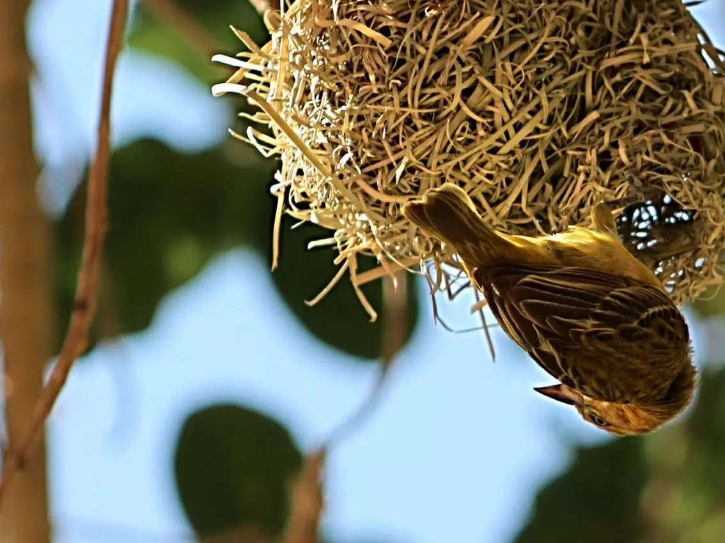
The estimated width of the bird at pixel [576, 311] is five centimetres.
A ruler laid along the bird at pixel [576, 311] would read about twelve centimetres.
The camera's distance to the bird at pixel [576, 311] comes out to seventy centimetres.
